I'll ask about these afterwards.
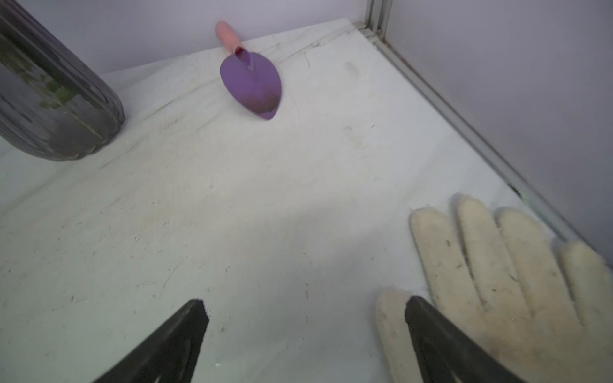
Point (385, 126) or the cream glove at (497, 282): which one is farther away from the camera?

point (385, 126)

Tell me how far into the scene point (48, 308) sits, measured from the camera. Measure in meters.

0.162

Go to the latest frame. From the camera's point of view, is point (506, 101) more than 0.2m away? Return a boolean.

True

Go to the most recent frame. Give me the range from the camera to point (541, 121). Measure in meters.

0.222

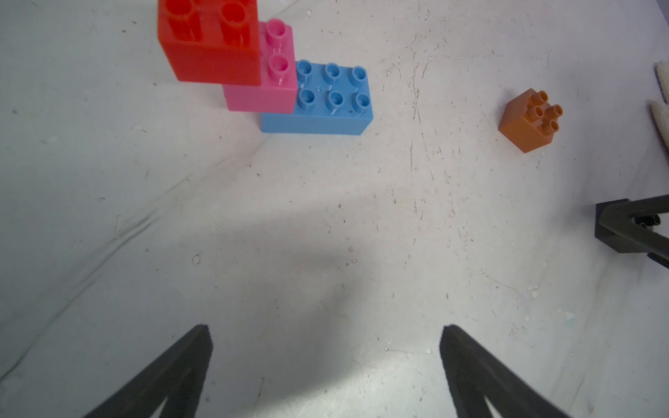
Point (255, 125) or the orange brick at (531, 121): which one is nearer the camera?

point (255, 125)

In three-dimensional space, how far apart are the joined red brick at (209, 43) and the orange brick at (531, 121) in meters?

0.217

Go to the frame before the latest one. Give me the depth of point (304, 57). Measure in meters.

0.317

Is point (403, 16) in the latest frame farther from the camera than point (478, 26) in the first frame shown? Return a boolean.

False

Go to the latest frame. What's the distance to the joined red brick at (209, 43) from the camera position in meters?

0.079

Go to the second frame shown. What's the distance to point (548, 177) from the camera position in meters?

0.199

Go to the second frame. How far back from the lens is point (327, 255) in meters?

0.134

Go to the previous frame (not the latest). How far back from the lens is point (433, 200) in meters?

0.191

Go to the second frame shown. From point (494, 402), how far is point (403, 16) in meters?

0.229

